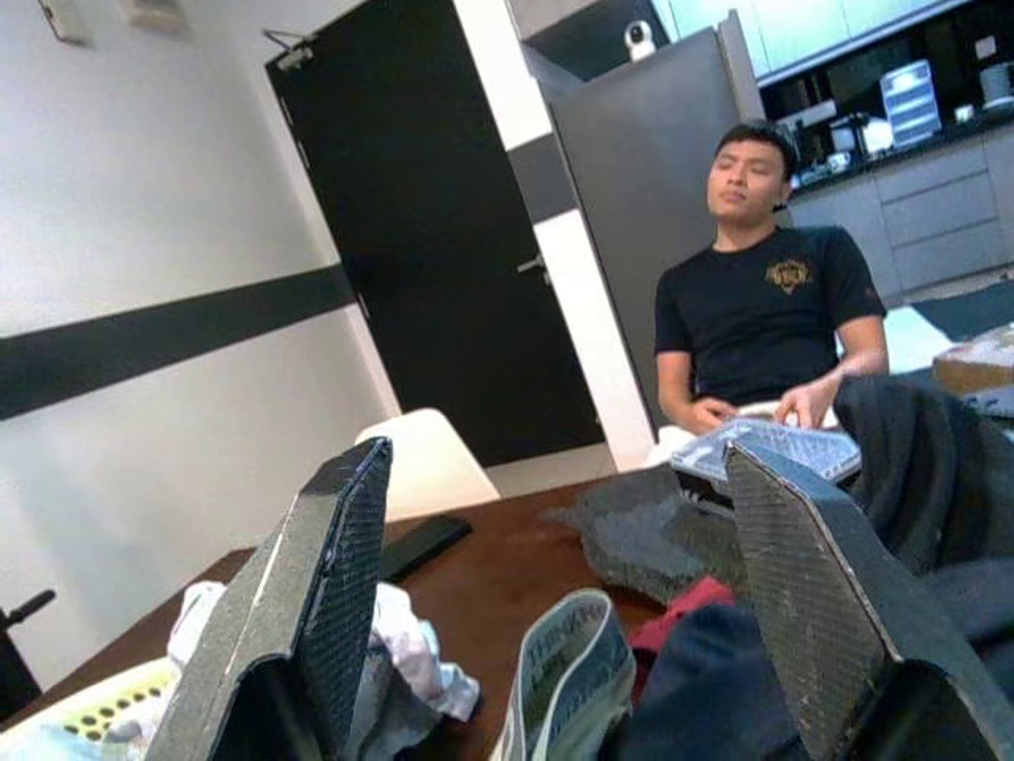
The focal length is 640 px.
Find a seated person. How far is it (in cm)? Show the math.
Pixel: (767, 327)
Edge pixels: (658, 282), (868, 269)
Apparent span = √((868 - 658)² + (282 - 269)²) = 210 px
Real span ≈ 39.9 cm
Distance from the camera = focal length × real span / apparent span = 640 × 39.9 / 210 = 121.6 cm
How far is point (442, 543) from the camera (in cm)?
72.0
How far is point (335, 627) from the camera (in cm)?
7.7
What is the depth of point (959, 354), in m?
1.424
